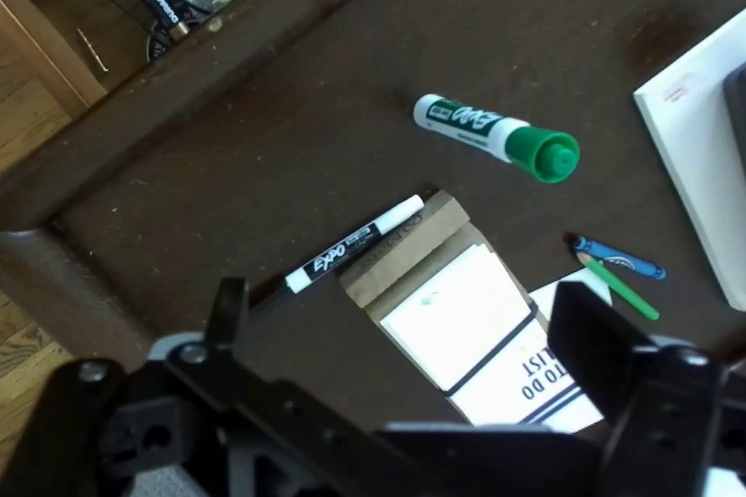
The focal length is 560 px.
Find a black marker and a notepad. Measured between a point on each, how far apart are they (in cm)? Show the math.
Black marker: at (355, 244), depth ≈ 32.2 cm
Notepad: at (459, 321), depth ≈ 33.4 cm
Gap in the image plane ≈ 7.8 cm
Depth gap = 33.4 - 32.2 = 1.2 cm
Total distance = √(gap in the image plane² + depth gap²) = √(7.8² + 1.2²) = 7.9 cm
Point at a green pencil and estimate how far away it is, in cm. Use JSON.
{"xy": [621, 286], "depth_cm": 36.7}
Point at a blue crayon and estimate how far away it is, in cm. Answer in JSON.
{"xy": [621, 256], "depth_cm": 35.8}
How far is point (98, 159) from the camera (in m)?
0.27
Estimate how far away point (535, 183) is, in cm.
33.7
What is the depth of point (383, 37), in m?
0.29
